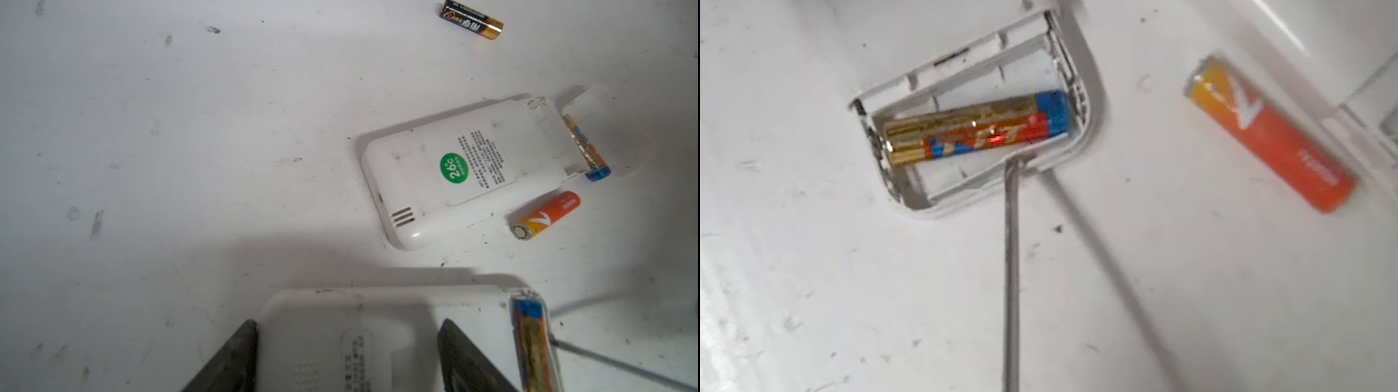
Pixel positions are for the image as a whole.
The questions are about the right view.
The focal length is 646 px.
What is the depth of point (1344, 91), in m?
0.138
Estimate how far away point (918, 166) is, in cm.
15.7
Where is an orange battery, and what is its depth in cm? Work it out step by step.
Pixel: (1268, 131)
Edges: (1196, 70), (1346, 201)
Span in the image = sqrt((1346 - 1196)**2 + (201 - 70)**2) = 199 px
True span ~ 4.3 cm
Distance = focal length * true span / span in the image = 646 * 4.3 / 199 = 14.0 cm
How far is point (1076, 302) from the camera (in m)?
0.153
